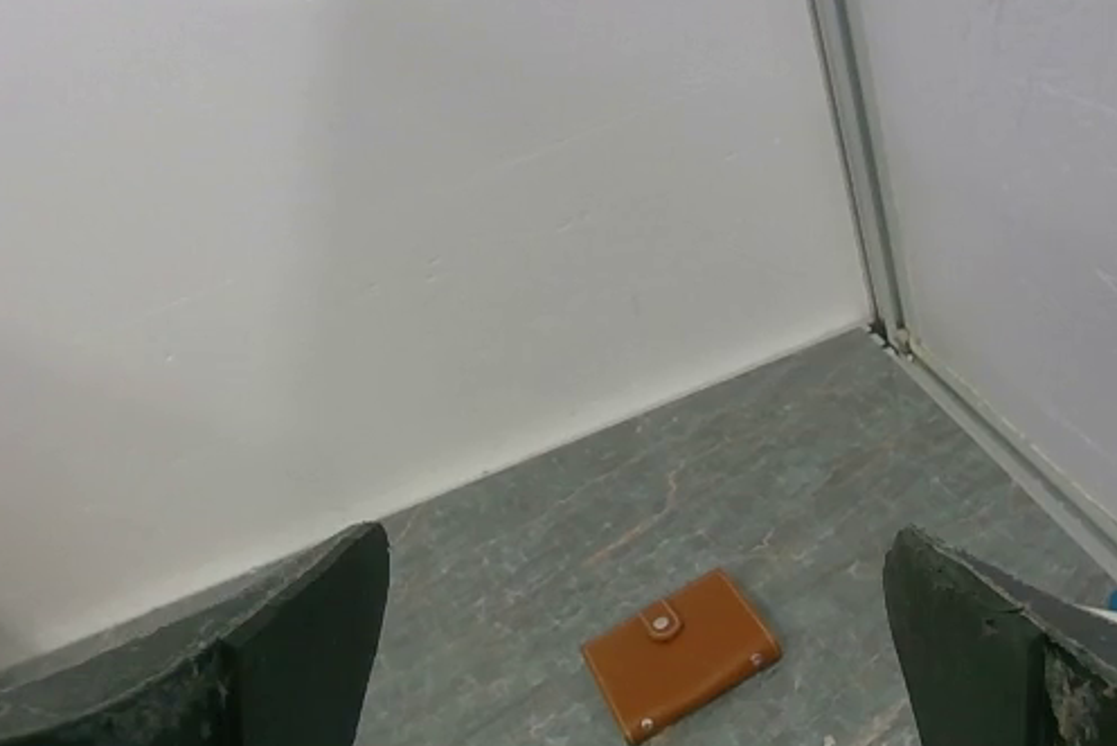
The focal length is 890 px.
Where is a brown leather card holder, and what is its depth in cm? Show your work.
Location: (690, 645)
Edges: (604, 698), (753, 610)
Size in pixels = sqrt((753 - 604)^2 + (698 - 610)^2) = 173 px
Real size: about 10.3 cm
Depth = focal length * real size / size in pixels = 890 * 10.3 / 173 = 53.0 cm
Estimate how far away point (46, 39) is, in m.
0.594
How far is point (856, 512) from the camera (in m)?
0.599
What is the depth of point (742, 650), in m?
0.513
